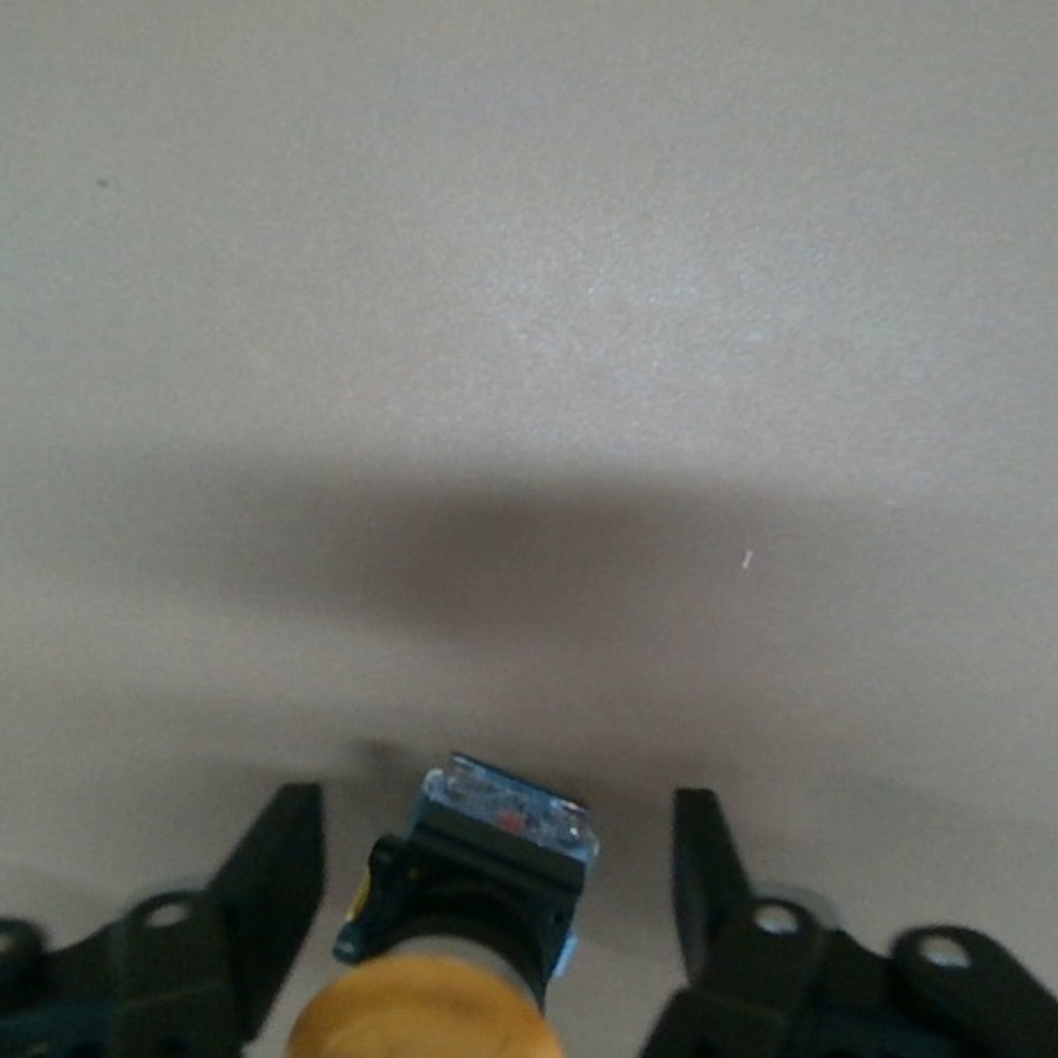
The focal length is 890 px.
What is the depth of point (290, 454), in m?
0.184
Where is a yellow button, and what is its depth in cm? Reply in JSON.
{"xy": [442, 999], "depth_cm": 11.5}
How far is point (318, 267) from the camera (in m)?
0.181
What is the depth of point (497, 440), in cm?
18.3
